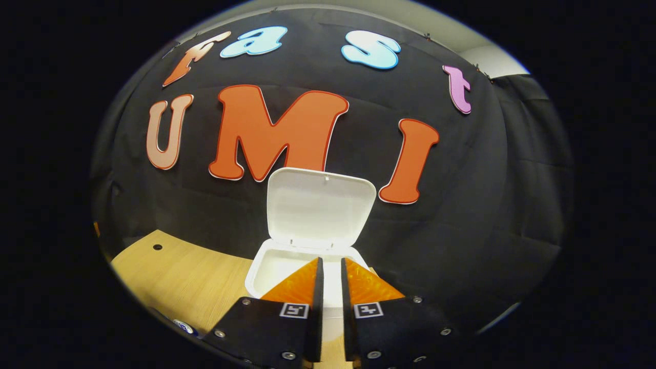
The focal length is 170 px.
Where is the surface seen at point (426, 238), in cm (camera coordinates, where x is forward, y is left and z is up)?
(58.0, -40.9, -23.6)

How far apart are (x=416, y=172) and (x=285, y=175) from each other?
414mm

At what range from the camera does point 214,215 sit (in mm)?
451

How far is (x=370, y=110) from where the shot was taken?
401 mm

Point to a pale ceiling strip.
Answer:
[426, 20]

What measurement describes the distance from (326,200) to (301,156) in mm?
172

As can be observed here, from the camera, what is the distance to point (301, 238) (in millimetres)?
350

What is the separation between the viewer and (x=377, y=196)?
0.49 m

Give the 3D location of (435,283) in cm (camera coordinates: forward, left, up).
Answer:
(50.4, -48.0, -48.2)

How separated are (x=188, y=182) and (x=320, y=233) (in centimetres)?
46.5

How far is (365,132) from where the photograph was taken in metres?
0.42

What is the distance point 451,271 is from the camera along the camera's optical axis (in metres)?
0.46

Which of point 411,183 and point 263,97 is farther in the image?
point 411,183

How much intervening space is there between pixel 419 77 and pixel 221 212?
0.85 meters

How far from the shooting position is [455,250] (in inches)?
18.77

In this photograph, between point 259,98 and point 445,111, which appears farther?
point 445,111

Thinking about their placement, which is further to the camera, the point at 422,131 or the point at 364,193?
the point at 422,131

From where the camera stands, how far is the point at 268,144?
1.292 feet
